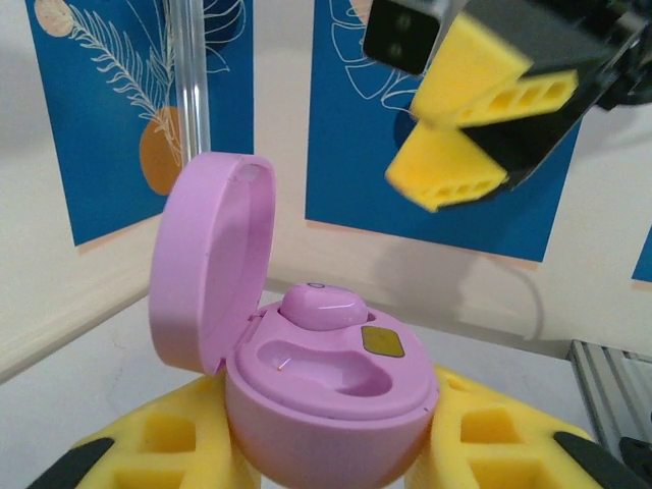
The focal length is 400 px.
### With the gripper at the image centre, which of its sides is more likely to bump the lid, left or right?
left

### In a left-right mirrored copy of this photo, which side shows the lid, right or left?
right

### If the pink earbud at x=316, y=306 and the lid swapped places, would the pink earbud at x=316, y=306 end up farther from the camera than it is now?
no

### If a depth cutoff kept only the closer of the pink earbud at x=316, y=306 and the lid, would the pink earbud at x=316, y=306 be cut out?
yes

